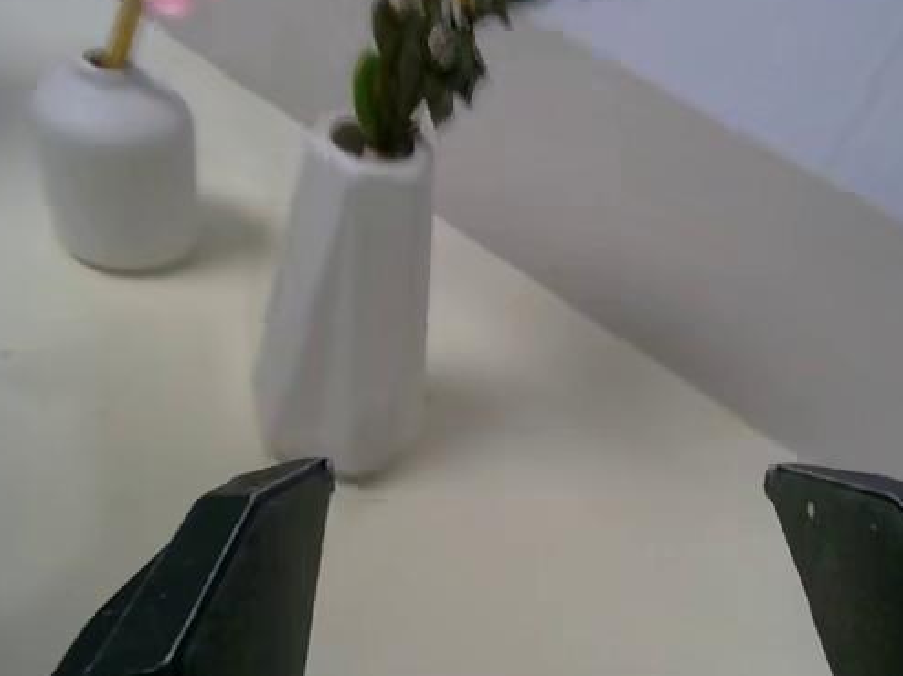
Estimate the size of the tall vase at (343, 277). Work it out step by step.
Real span: about 14.7 cm
Opposite edges: (335, 468), (351, 123)
Span in pixels = sqrt((351 - 335)^2 + (468 - 123)^2) = 345 px
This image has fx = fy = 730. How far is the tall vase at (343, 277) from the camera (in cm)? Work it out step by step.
Distance from the camera = focal length * real span / span in pixels = 730 * 14.7 / 345 = 31.1 cm
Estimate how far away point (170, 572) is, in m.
0.066
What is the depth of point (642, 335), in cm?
47.4
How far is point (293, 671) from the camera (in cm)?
8.4
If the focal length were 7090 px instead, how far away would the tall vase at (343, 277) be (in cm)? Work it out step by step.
Distance from the camera = focal length * real span / span in pixels = 7090 * 14.7 / 345 = 302.1 cm
